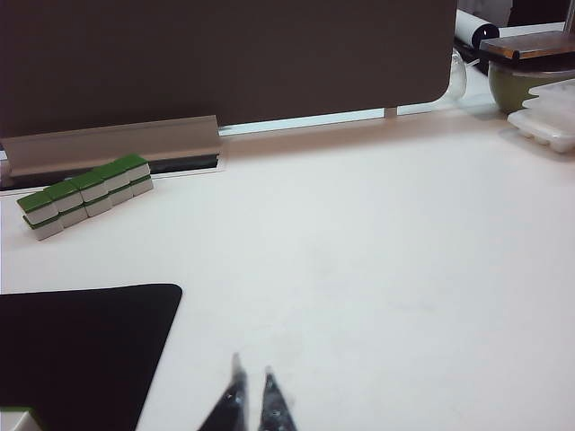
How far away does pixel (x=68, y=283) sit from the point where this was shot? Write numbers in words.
Forty-three centimetres
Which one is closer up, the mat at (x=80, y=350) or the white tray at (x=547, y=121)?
The mat
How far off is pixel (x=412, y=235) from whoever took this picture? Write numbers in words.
Forty-five centimetres
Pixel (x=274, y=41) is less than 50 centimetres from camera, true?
No
